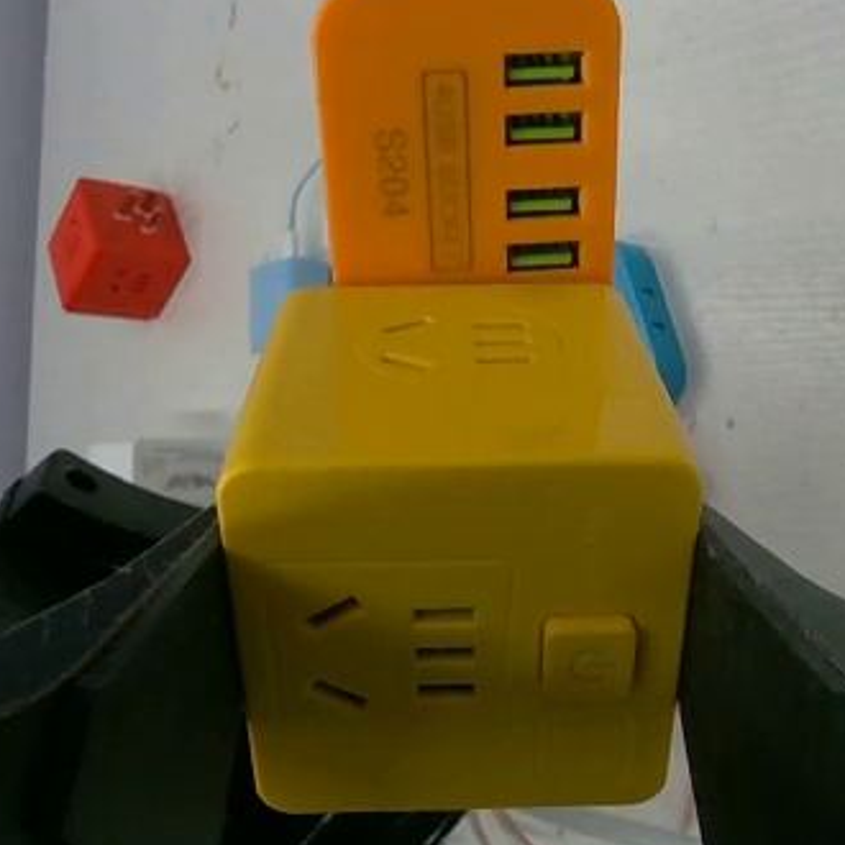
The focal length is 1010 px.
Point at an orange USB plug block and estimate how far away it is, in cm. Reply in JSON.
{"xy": [464, 75], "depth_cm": 15.3}
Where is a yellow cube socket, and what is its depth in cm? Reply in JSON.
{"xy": [459, 498], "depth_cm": 12.0}
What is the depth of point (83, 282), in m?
0.584
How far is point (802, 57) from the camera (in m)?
0.308
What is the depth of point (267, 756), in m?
0.135
